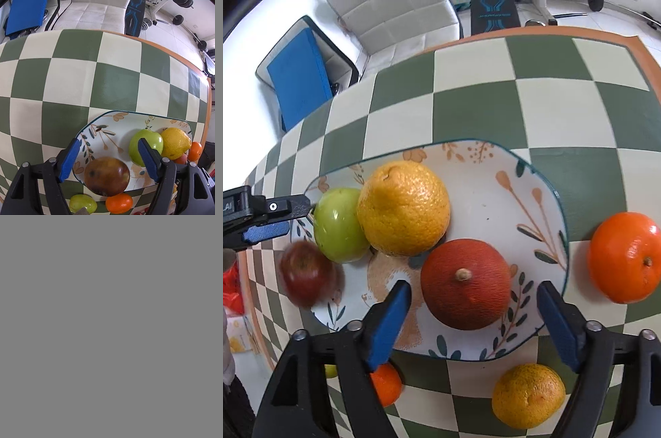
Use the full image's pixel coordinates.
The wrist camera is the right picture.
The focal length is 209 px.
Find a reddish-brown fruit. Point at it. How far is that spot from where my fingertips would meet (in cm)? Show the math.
Where the fingertips would meet: at (474, 285), depth ≈ 12.9 cm
Reddish-brown fruit: at (466, 284), depth ≈ 10.0 cm
Forward = object depth - fingertip depth = 10.0 - 12.9 = -2.9 cm
Right of the fingertips ≈ -0.4 cm
Down from the fingertips ≈ -0.9 cm
Straight-line distance = sqrt(forward^2 + right^2 + down^2) = sqrt((-2.9)^2 + (-0.4)^2 + (-0.9)^2) = 3.1 cm
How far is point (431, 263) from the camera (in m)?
0.112
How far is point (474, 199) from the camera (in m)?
0.148
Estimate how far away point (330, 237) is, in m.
0.123
